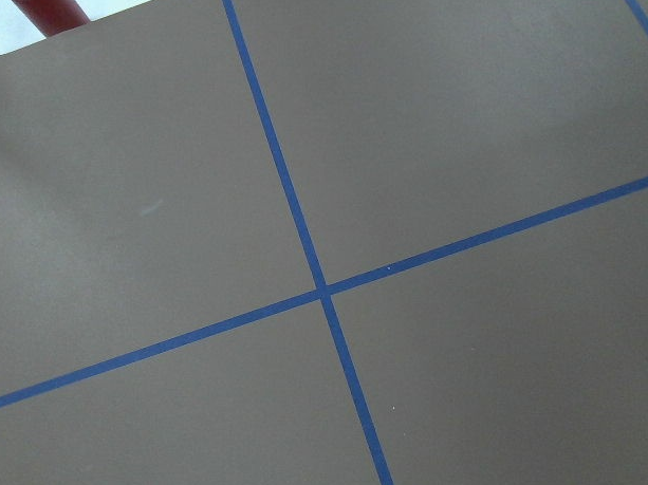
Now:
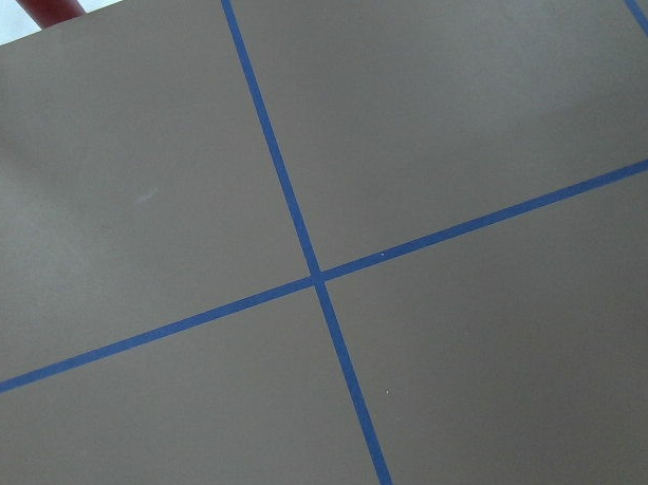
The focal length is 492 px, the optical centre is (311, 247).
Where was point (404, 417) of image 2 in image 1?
[410, 433]
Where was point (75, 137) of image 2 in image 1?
[80, 148]
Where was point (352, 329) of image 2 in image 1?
[358, 343]
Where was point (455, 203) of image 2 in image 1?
[461, 217]
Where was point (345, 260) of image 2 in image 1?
[351, 274]
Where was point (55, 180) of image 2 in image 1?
[60, 190]
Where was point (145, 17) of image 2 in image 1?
[150, 26]
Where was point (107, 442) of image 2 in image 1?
[113, 455]
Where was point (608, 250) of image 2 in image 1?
[615, 266]
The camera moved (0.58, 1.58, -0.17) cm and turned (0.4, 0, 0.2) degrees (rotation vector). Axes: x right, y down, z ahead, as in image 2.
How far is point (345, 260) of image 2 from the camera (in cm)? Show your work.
In image 1: (351, 274)
Lens distortion: small
Corrected for the turn = (351, 274) rotated by (-0.4, 0, -0.2) degrees = (351, 277)
Disparity in y = 277 - 260 = 17 px
Pixels from centre = 277 - 247 = 30 px
Depth = (focal length × move down - pixels from centre × move ahead) / disparity = (492 × 1.58 - 30 × (-0.17)) / 17 = (777.36 - (-5.1)) / 17 = 782.46 / 17 = 46.0 cm
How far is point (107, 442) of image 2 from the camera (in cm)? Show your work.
In image 1: (113, 455)
Lens distortion: small
Corrected for the turn = (113, 455) rotated by (-0.4, 0, -0.2) degrees = (113, 460)
Disparity in y = 460 - 442 = 18 px
Pixels from centre = 460 - 247 = 213 px
Depth = (focal length × move down - pixels from centre × move ahead) / disparity = (492 × 1.58 - 213 × (-0.17)) / 18 = (777.36 - (-36.21)) / 18 = 813.57 / 18 = 45.2 cm
